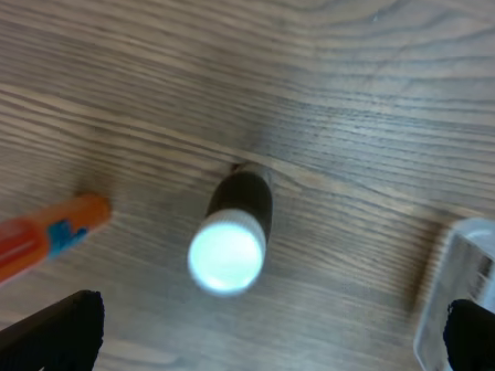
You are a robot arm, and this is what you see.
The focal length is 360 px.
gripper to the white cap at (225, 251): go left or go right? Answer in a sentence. The answer is left.
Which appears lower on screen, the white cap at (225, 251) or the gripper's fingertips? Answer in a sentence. The gripper's fingertips are lower in the shot.
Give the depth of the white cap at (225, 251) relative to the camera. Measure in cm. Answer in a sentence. It's about 13.8 cm away.
